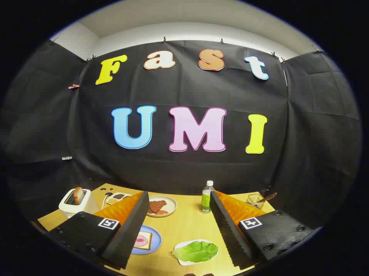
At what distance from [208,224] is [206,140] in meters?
0.545

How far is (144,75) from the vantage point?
76.7cm

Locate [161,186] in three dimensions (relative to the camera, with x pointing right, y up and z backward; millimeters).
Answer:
(-155, -379, -791)

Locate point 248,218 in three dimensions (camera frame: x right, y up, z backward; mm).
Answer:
(52, -73, -71)

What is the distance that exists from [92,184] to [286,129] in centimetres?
178.4

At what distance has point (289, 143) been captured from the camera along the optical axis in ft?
2.463

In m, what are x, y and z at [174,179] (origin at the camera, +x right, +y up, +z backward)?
(-0.064, -0.313, -0.784)

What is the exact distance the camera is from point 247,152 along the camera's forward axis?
0.779 metres

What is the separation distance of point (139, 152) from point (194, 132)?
1.286 ft

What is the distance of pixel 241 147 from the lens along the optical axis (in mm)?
775

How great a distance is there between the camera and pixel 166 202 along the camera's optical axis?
2.029 feet

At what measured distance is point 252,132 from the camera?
0.775m

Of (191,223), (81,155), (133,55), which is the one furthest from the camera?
(81,155)

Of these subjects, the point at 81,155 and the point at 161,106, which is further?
the point at 81,155

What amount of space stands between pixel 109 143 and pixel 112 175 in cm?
30.2

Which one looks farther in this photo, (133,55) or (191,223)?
(133,55)

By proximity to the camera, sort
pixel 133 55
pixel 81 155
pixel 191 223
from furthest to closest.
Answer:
pixel 81 155, pixel 133 55, pixel 191 223

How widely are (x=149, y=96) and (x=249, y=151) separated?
0.796 m

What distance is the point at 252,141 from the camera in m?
0.777

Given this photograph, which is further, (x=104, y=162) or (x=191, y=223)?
(x=104, y=162)

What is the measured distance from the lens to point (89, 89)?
0.785 metres

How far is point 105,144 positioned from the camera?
0.816 meters

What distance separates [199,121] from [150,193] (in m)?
0.634
